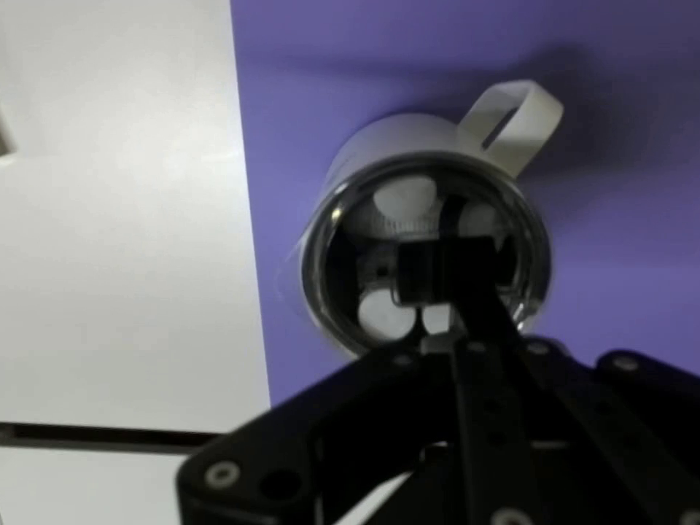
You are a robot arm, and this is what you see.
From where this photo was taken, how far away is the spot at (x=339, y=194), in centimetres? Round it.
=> 17
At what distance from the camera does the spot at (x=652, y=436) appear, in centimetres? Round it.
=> 9
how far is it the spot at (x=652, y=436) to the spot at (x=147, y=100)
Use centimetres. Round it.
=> 25
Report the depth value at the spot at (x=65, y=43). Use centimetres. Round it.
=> 25
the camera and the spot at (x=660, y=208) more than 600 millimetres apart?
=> no
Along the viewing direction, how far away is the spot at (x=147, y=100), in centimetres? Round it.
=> 26
